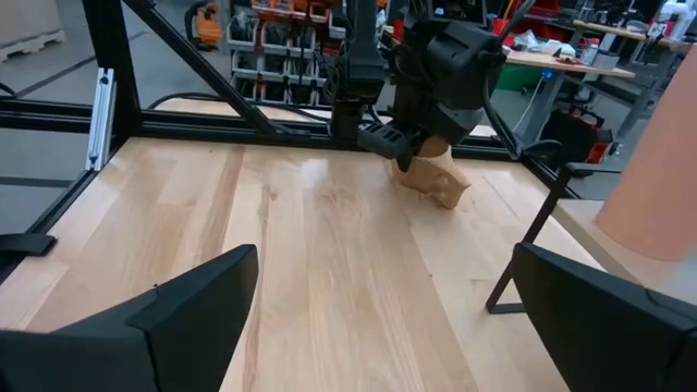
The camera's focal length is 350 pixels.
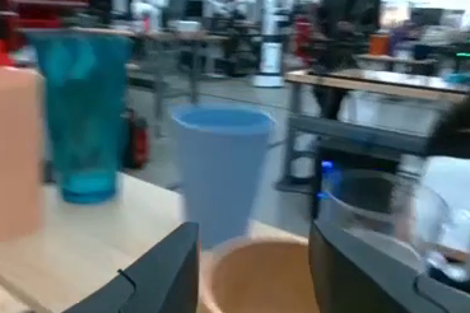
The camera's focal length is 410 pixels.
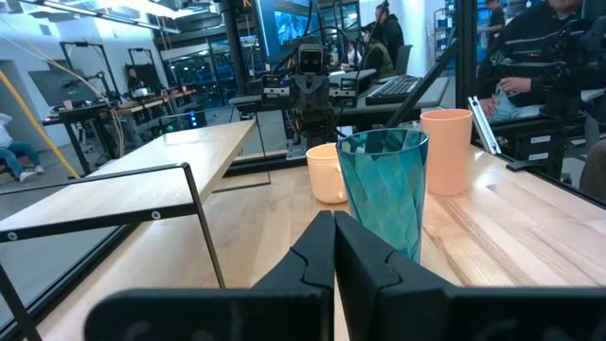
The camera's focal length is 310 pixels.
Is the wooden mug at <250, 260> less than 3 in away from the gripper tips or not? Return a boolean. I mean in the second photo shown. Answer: False
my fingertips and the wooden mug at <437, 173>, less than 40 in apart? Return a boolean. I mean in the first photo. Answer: True
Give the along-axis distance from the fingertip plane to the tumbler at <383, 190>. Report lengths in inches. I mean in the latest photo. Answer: Roughly 6.3 in.
